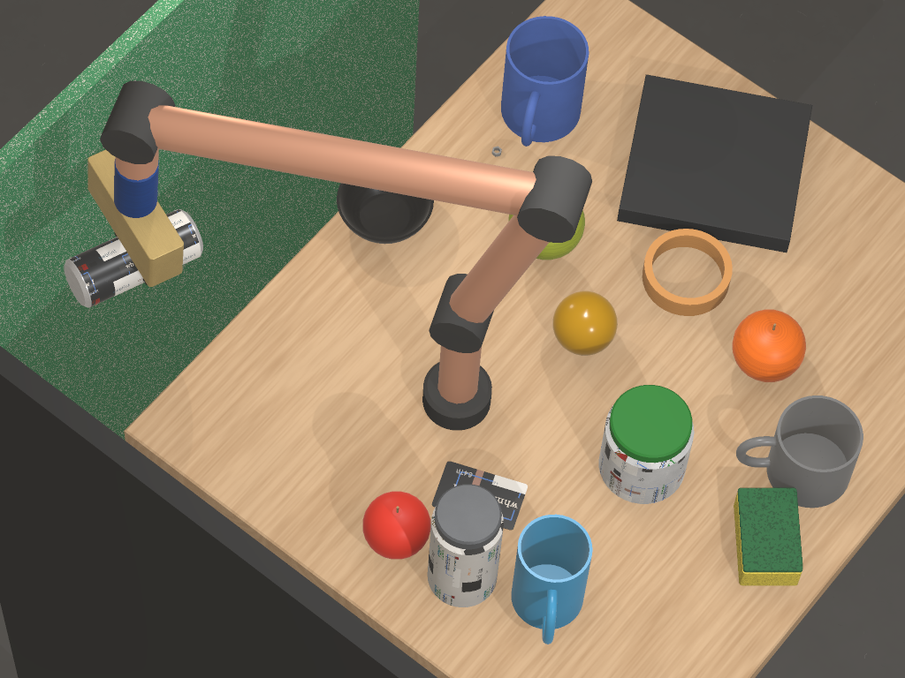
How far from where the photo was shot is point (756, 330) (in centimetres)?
298.9

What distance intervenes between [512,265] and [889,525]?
1181mm

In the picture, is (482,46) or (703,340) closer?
(703,340)

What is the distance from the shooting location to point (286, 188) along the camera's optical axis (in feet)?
11.82

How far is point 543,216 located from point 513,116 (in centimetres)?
56.5

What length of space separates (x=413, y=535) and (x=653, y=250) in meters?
0.43

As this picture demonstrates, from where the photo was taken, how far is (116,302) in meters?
3.38

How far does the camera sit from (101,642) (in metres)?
2.87

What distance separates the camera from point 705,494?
297.1 centimetres

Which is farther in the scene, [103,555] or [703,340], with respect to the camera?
[703,340]

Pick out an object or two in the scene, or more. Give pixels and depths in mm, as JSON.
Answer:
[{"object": "sponge", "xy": [768, 536], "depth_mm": 2908}, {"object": "jar", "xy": [465, 546], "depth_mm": 2776}]

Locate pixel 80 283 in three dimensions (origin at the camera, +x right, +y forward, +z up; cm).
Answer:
(-36.8, 291.2, 5.5)

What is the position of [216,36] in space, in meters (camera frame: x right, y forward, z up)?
(-0.254, 3.172, 0.327)

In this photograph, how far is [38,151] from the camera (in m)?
2.98

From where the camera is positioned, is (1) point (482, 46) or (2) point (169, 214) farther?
(1) point (482, 46)

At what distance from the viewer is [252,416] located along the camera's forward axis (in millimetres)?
2995

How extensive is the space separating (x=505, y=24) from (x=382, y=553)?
136.2 centimetres

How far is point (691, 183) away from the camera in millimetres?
3119
